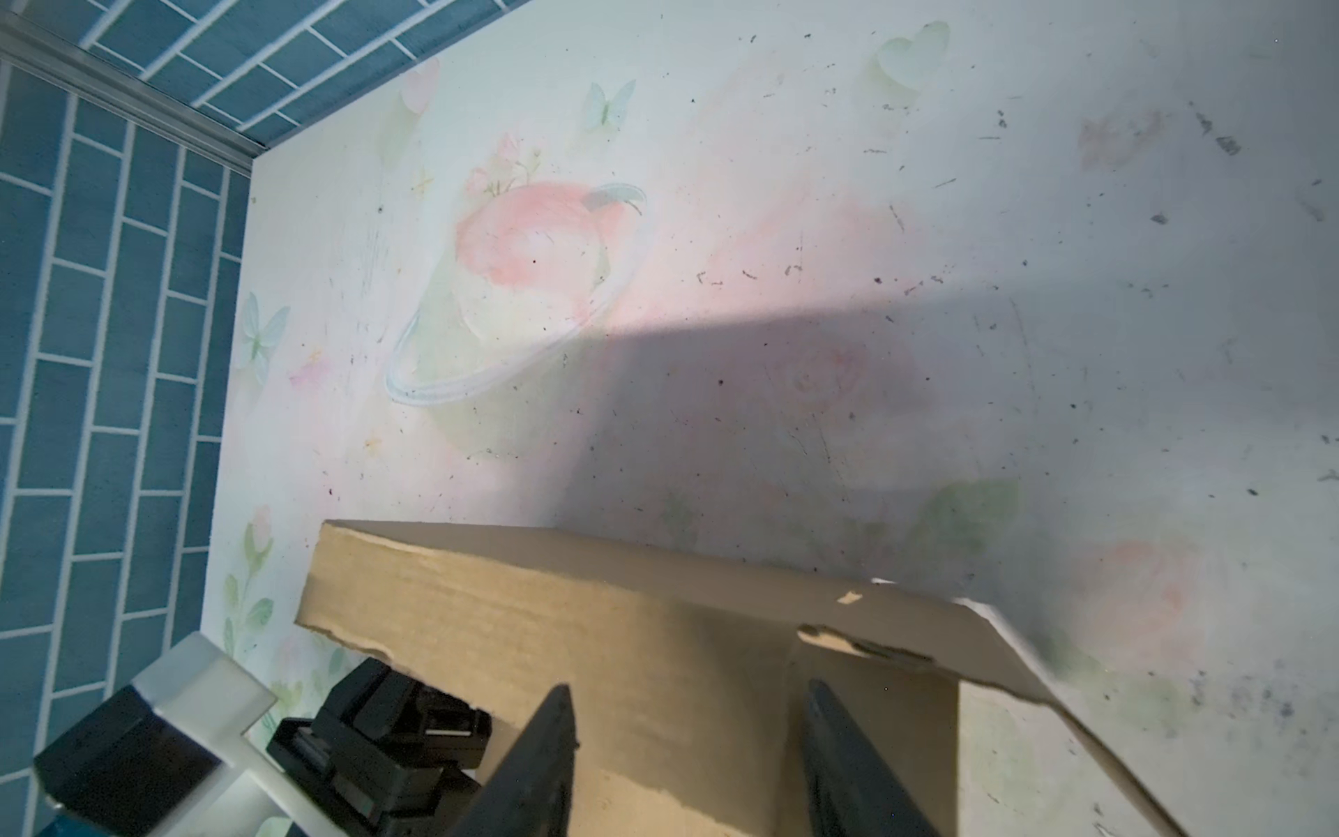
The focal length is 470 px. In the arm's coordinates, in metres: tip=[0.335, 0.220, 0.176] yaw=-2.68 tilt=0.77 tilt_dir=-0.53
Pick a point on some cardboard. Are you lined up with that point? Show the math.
Cardboard: pixel (685, 643)
Where the gripper would land if it went straight down: (709, 683)
Error right in the picture ≈ -0.006 m
Error up in the picture ≈ 0.008 m
Picture right, in the arm's axes = (cos(yaw), sin(yaw)) = (cos(-2.68), sin(-2.68)) = (-0.895, -0.445)
Picture up, in the arm's axes = (-sin(yaw), cos(yaw)) = (0.445, -0.895)
Move = error right * picture right + error up * picture up = -0.006 * (-0.895, -0.445) + 0.008 * (0.445, -0.895) = (0.009, -0.004) m
New position = tip + move = (0.335, 0.220) + (0.009, -0.004) = (0.344, 0.216) m
Length of the move = sqrt(0.009^2 + (-0.004)^2) = 0.010 m
Lined up (within 0.02 m)? 0.010 < 0.02, so yes
